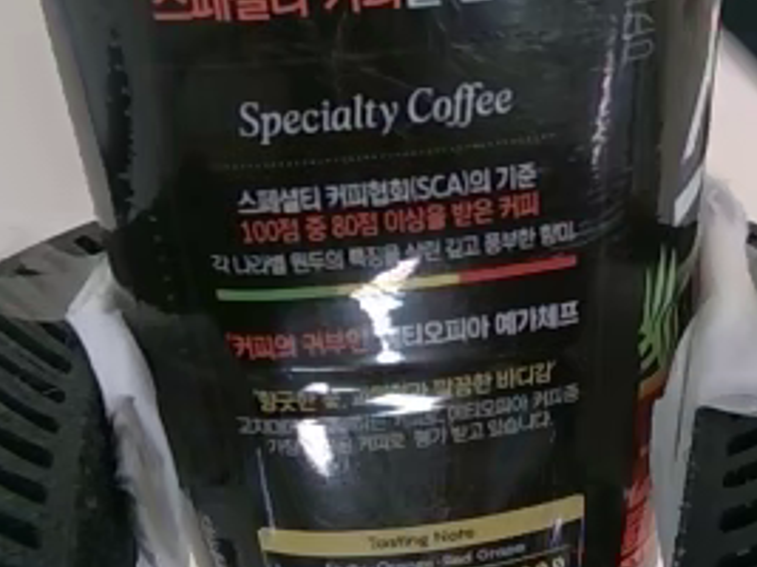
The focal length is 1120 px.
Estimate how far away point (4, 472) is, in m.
0.09
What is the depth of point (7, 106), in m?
0.26
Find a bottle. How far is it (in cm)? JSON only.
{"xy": [415, 231], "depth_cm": 8.8}
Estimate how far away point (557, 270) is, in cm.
9.2
